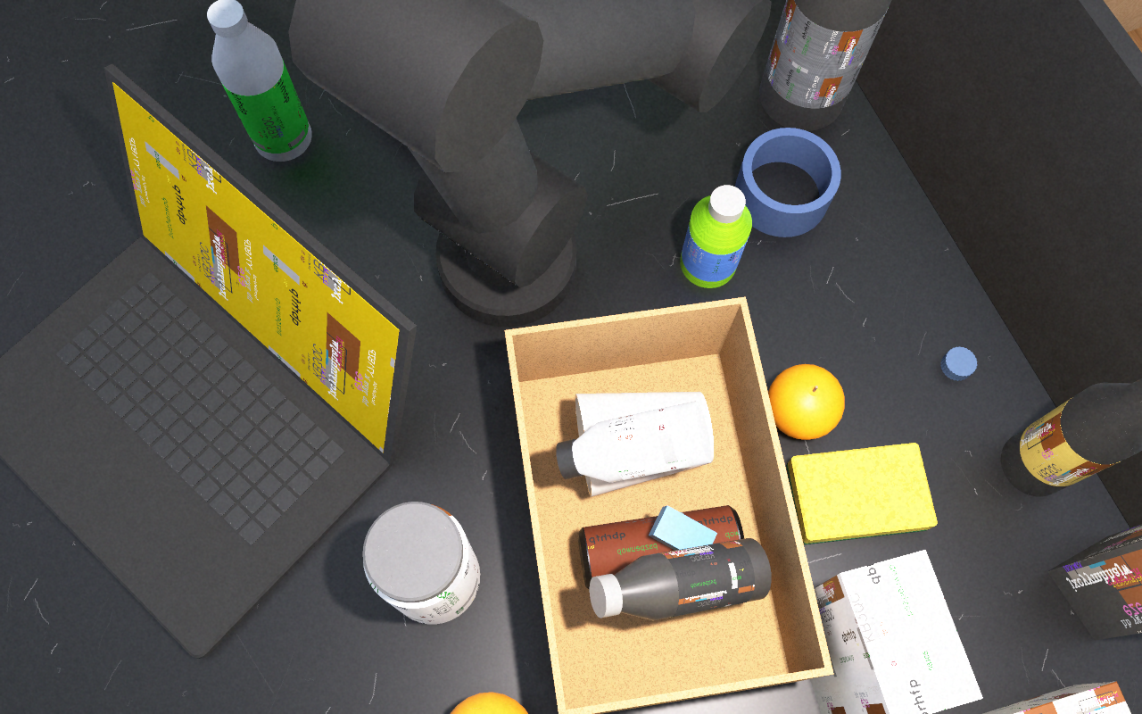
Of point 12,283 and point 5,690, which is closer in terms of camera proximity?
point 5,690

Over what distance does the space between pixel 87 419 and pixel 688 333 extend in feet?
1.769

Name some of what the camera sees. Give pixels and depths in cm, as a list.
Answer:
- laptop [205, 388]: 90.5 cm
- sponge [861, 493]: 86.5 cm

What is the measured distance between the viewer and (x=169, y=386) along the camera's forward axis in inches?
35.63

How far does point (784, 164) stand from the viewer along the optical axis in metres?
1.007

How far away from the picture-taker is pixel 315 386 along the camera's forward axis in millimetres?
890

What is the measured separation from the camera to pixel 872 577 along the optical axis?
685mm

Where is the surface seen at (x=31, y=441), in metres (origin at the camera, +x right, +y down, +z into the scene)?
(-0.478, 0.075, 0.887)

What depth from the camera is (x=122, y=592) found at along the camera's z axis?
854 mm

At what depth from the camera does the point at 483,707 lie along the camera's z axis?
2.518 feet

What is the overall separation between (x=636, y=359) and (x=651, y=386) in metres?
0.031

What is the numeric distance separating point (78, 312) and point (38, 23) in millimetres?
352

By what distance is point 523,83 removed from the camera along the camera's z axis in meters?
0.606

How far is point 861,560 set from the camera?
0.870 meters

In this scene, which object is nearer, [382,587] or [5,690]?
[382,587]

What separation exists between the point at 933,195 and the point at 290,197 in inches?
29.70

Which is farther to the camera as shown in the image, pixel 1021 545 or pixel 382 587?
pixel 1021 545

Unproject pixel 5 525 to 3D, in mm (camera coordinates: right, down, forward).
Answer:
(-493, 147, 873)
